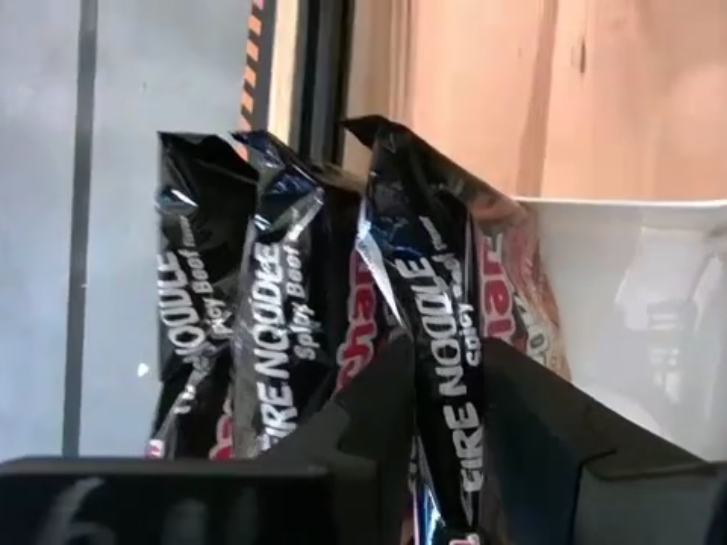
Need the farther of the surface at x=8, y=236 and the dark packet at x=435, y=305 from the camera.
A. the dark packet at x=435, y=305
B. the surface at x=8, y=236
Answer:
B. the surface at x=8, y=236
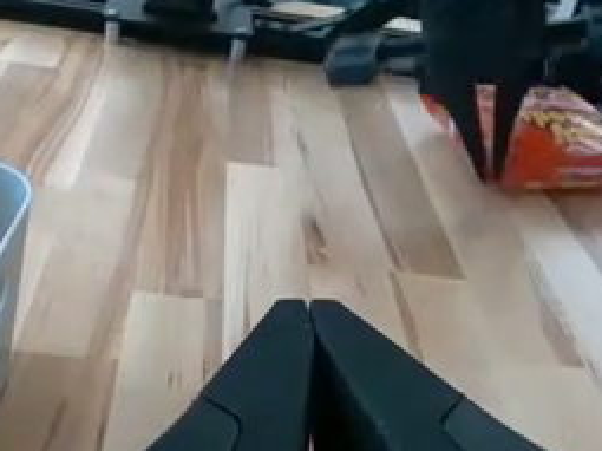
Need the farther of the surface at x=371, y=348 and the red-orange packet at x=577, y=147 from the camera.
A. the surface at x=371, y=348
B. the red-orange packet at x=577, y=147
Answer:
B. the red-orange packet at x=577, y=147
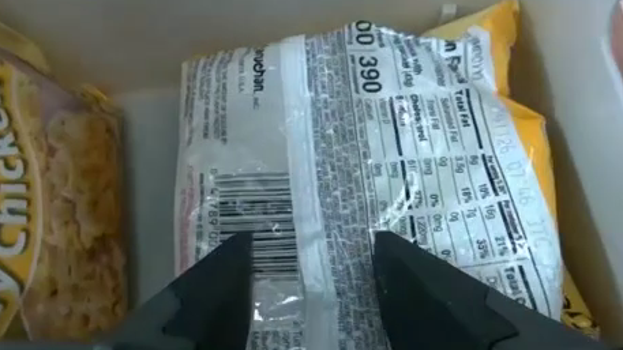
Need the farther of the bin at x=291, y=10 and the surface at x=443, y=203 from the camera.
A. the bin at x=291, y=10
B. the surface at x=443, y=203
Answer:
A. the bin at x=291, y=10
